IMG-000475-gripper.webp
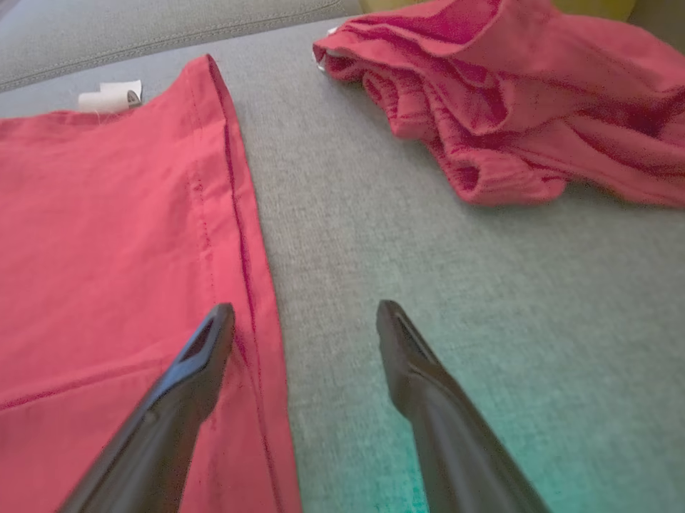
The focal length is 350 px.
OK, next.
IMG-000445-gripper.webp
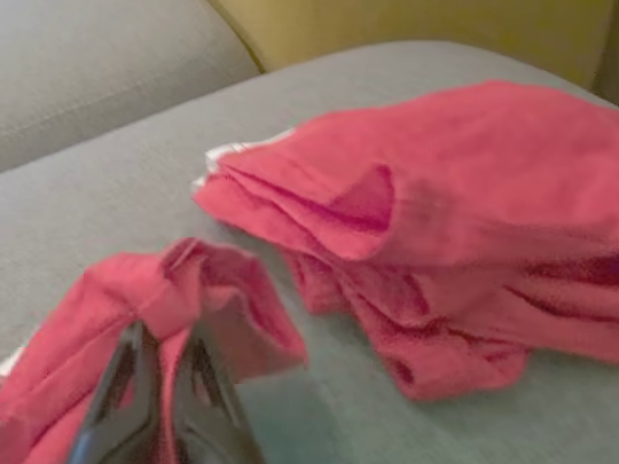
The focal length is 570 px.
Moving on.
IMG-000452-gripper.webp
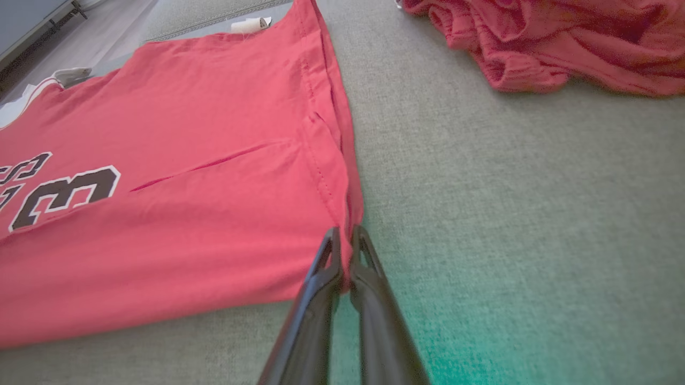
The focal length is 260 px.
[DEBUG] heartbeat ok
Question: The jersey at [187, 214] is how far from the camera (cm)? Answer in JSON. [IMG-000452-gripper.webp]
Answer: {"answer_cm": 13.2}

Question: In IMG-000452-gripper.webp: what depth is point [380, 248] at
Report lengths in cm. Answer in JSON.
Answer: {"answer_cm": 11.4}

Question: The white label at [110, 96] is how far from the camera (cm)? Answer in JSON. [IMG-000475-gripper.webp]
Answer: {"answer_cm": 17.7}

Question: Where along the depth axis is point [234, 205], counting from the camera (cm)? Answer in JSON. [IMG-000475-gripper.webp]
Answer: {"answer_cm": 13.4}

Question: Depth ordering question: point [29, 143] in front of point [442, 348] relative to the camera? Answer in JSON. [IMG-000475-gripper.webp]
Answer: {"answer": false}

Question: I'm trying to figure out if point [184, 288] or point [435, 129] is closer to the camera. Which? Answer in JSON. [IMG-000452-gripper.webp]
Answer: {"answer": "point [184, 288]"}

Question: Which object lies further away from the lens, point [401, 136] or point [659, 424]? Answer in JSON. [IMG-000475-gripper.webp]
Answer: {"answer": "point [401, 136]"}

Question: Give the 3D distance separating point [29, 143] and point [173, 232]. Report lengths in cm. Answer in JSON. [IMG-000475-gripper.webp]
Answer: {"answer_cm": 10.7}

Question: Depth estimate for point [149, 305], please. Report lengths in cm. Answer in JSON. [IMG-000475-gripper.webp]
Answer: {"answer_cm": 10.9}

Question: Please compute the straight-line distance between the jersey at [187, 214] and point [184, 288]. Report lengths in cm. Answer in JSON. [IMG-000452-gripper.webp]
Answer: {"answer_cm": 3.8}

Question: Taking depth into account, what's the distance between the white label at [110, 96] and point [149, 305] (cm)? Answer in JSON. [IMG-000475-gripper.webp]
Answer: {"answer_cm": 13.5}

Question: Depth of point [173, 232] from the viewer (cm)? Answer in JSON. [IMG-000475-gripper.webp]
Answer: {"answer_cm": 12.5}

